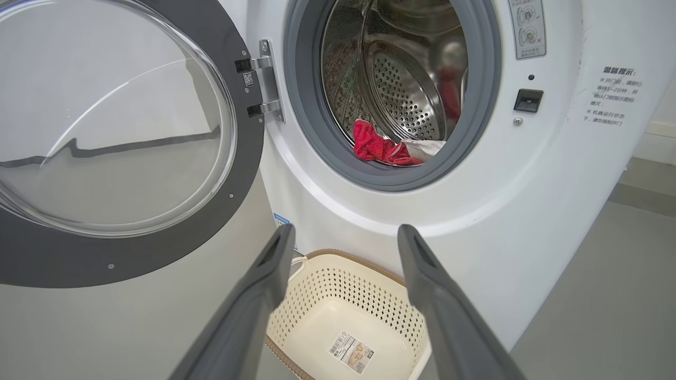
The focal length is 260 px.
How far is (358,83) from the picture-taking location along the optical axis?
0.76 m

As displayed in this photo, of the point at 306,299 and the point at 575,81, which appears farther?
the point at 306,299

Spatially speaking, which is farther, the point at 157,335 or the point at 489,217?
the point at 157,335

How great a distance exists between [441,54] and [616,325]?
2.402 ft

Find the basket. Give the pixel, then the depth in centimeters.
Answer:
(343, 285), 61.4 centimeters

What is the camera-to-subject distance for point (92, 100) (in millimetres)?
317

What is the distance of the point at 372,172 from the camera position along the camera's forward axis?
1.554ft

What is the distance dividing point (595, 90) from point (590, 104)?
1.2cm

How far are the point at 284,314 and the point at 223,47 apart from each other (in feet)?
1.67

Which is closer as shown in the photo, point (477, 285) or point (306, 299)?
point (477, 285)

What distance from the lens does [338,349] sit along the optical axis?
0.55m

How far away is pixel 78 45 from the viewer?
11.33 inches

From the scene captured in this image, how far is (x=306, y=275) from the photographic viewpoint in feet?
1.91

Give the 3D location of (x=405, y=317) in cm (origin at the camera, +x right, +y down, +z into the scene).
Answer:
(14.1, 21.7, 52.5)

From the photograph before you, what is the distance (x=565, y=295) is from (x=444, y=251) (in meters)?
0.45

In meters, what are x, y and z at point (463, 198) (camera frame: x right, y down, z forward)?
(0.181, -0.018, 0.366)

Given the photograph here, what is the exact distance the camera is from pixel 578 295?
23.58 inches

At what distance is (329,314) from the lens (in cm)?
61.7
